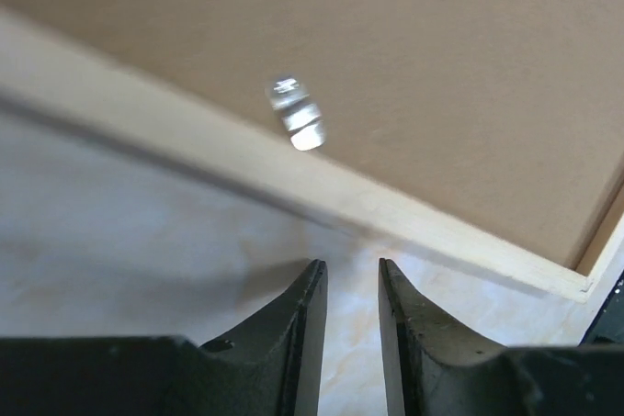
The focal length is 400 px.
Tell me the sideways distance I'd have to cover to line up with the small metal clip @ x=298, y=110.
1.7 centimeters left.

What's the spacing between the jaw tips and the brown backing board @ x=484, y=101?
That's about 8.4 centimeters.

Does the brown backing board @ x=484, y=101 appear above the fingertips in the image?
Yes.

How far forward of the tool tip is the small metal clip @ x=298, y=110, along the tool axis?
2.3 centimeters more.

